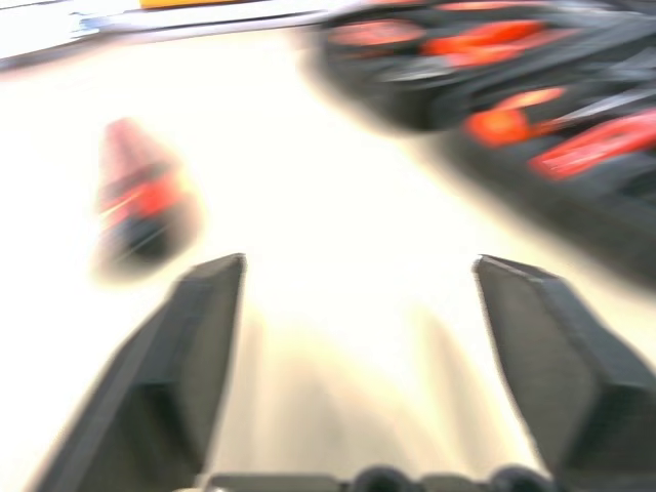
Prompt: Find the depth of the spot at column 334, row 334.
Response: 12.3 cm.

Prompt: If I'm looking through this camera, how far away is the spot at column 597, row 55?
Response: 21.2 cm.

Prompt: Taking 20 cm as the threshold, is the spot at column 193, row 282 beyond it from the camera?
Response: Nope.

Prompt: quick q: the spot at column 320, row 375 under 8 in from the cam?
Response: Yep.

